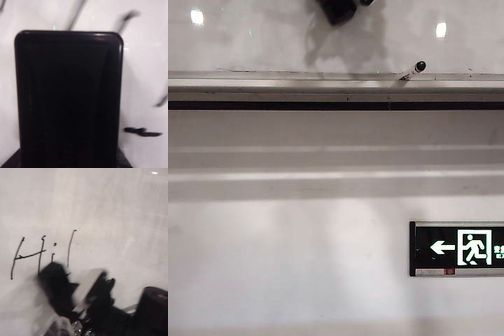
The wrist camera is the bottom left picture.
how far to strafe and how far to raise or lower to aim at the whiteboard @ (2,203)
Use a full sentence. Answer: Pointing the fingers straight at the whiteboard @ (2,203) calls for a shift of 10.5 centimetres to the left and 0.6 centimetres up.
